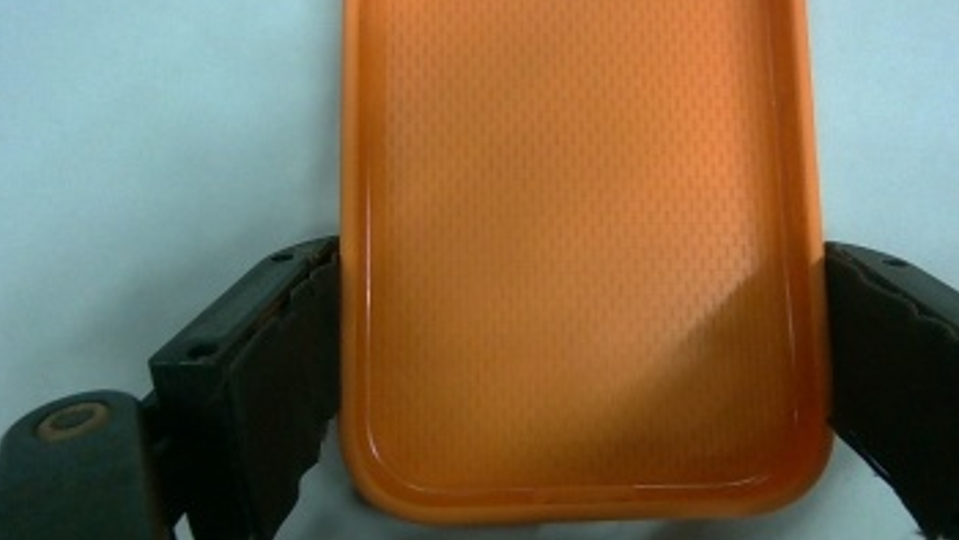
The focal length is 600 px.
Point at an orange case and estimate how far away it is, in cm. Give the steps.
Location: (584, 374)
Opposite edges: (343, 224), (817, 224)
Size in the image = 817 − 343 = 474 px
True size ≈ 6.9 cm
Distance = focal length × true size ÷ size in the image = 600 × 6.9 ÷ 474 = 8.7 cm
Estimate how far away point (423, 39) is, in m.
0.092
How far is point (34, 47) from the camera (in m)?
0.105
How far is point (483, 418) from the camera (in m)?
0.086
